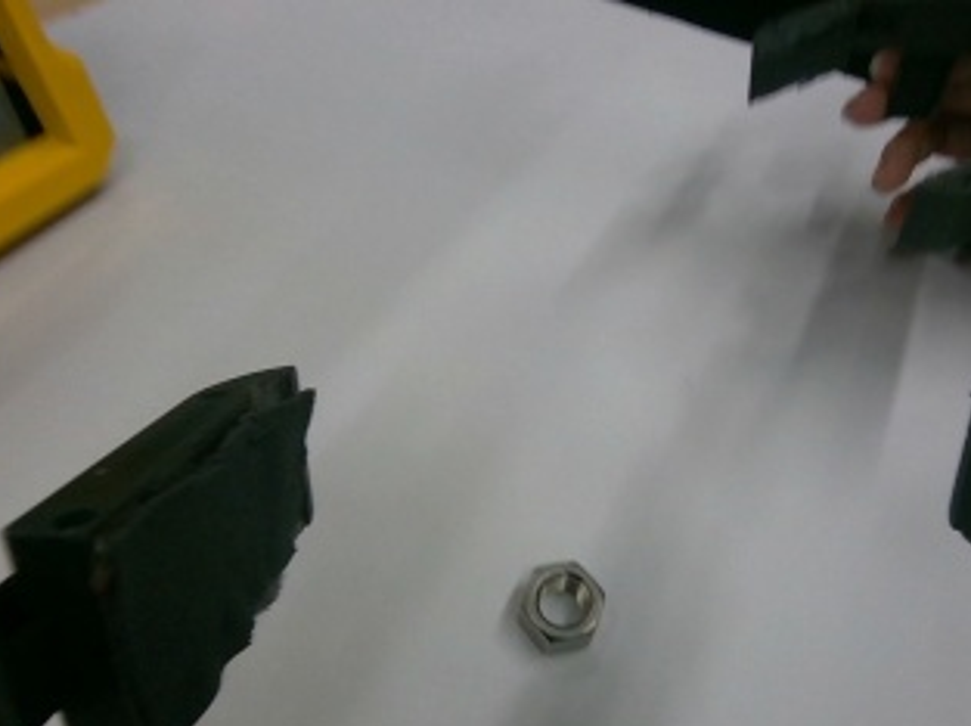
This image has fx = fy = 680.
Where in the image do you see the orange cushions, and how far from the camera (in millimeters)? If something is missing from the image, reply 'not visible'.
not visible

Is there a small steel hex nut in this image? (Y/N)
Y

